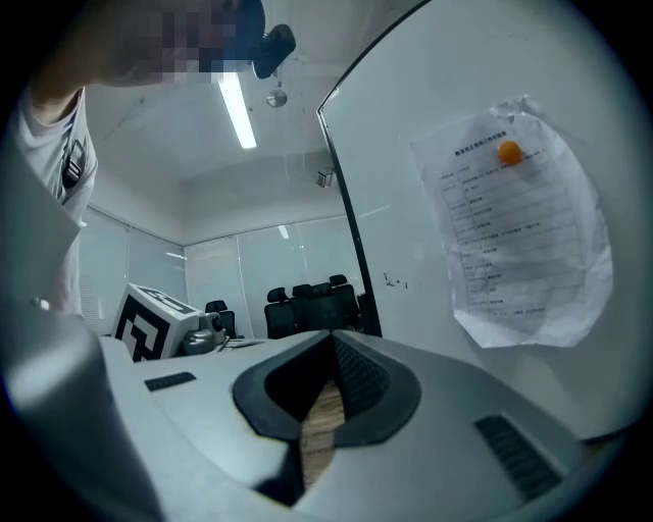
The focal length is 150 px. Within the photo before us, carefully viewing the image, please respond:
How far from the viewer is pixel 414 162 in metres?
0.198

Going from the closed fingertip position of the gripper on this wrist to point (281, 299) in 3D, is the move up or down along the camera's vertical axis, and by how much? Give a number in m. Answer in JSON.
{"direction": "down", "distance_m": 0.489}

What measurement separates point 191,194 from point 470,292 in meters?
4.077

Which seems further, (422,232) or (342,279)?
(342,279)

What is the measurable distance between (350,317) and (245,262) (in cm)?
201.0

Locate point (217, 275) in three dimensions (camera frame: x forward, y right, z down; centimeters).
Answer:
(242.2, -201.0, 31.3)

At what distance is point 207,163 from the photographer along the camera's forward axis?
2.164 metres

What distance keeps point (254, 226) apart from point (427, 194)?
291.3 cm

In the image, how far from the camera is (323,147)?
8.339ft

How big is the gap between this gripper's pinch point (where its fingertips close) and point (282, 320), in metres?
2.002

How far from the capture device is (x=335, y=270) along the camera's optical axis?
274.3cm

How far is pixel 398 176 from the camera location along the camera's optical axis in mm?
226

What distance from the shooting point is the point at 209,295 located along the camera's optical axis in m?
2.342

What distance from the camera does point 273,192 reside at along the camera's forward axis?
2755 millimetres

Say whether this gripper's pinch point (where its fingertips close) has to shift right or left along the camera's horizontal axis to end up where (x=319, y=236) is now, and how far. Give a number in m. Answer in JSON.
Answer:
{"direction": "left", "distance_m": 0.166}

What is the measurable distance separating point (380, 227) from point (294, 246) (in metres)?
2.549

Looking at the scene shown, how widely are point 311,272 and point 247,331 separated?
1.561m

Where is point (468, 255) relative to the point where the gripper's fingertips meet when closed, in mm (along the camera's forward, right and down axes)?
(51, 185, -57)

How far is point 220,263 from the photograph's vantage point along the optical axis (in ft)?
8.082

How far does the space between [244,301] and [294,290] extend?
0.940 meters

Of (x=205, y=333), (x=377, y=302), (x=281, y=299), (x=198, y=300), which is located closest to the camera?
(x=205, y=333)

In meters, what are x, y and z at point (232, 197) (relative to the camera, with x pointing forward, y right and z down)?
(2.609, -1.898, -1.197)

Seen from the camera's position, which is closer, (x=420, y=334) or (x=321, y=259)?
(x=420, y=334)

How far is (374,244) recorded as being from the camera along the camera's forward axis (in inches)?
11.22

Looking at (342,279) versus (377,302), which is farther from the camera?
(342,279)

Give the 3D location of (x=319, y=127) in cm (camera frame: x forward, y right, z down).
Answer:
(207.6, -15.4, -213.6)

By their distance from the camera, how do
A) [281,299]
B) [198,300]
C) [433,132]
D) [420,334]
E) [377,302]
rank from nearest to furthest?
[433,132]
[420,334]
[377,302]
[281,299]
[198,300]
